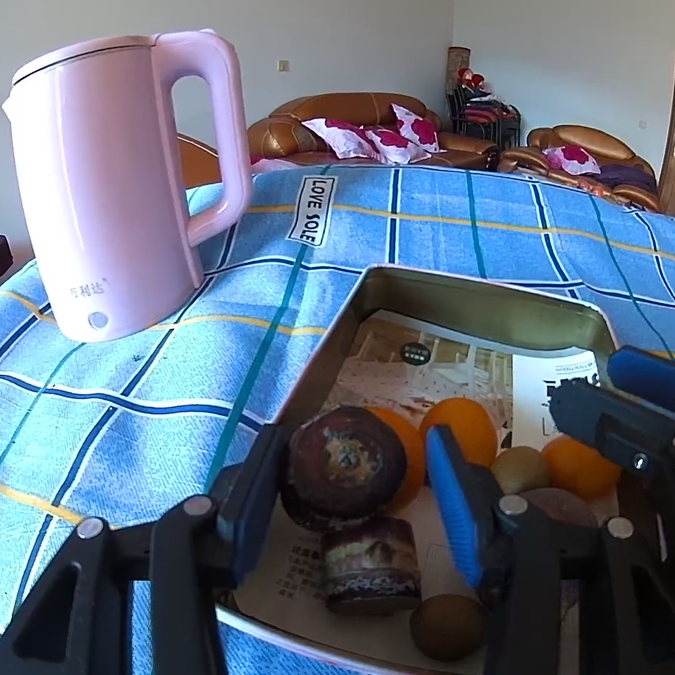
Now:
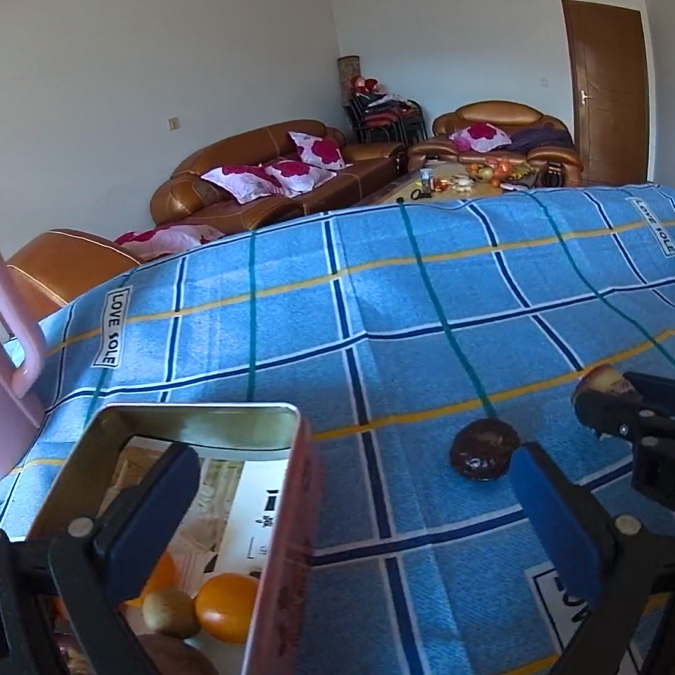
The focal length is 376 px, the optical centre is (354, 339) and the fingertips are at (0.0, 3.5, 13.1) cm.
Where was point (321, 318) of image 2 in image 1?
[539, 260]
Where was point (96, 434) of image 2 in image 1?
[362, 290]
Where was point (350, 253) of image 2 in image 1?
[557, 217]
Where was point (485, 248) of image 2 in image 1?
[649, 250]
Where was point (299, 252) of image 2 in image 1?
[513, 201]
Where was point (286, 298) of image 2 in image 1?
[504, 235]
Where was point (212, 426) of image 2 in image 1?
[491, 315]
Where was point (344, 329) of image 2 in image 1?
[561, 274]
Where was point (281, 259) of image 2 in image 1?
[498, 201]
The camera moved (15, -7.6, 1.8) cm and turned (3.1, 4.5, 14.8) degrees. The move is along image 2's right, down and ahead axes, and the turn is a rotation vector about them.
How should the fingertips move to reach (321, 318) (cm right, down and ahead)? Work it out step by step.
Same point in image 1: (539, 260)
Lens distortion: too large to triangulate
Depth by eye ≈ 30.9 cm
Right of the camera = (x - centre x) × depth / focal length = (321 - 354) × 30.9 / 376 = -2.7 cm
Down from the camera = (y - centre y) × depth / focal length = (318 - 339) × 30.9 / 376 = -1.7 cm
From the fingertips = (right, down, depth) - fingertips = (-2.7, -1.7, 30.9) - (0.0, 3.5, 13.1) = (-2.7, -5.2, 17.8) cm
Would closing now pinch that exact spot? no
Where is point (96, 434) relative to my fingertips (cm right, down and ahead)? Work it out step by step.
Same point in image 1: (362, 290)
Lens distortion: too large to triangulate
Depth by eye ≈ 19.7 cm
Right of the camera ≈ -16.8 cm
Down from the camera ≈ 6.2 cm
From the fingertips = (right, down, depth) - fingertips = (-16.8, 6.2, 19.7) - (0.0, 3.5, 13.1) = (-16.8, 2.7, 6.6) cm
Would closing now pinch that exact spot? no
